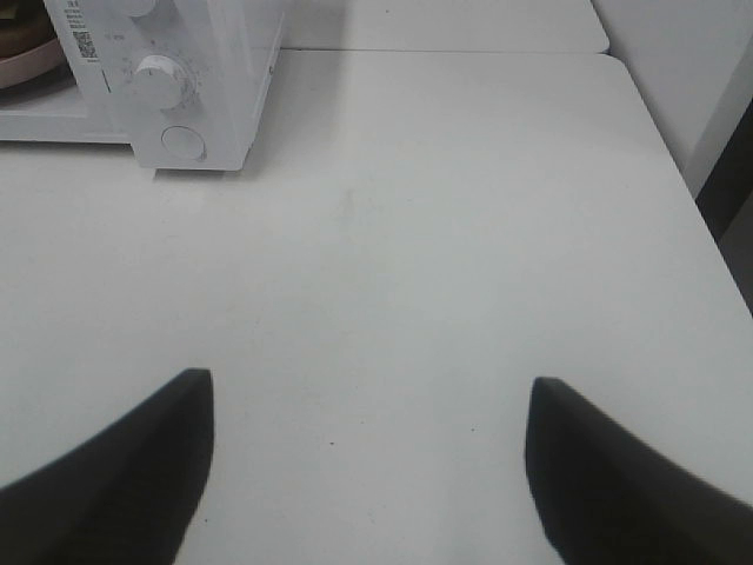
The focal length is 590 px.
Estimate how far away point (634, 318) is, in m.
0.428
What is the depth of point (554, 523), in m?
0.105
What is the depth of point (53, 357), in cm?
41.4
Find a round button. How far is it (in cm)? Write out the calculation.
Location: (181, 140)
Edges: (162, 143), (204, 143)
Size in pixels = 204 - 162 = 42 px
Actual size ≈ 3.5 cm
Distance = focal length * actual size / size in pixels = 590 * 3.5 / 42 = 49.2 cm
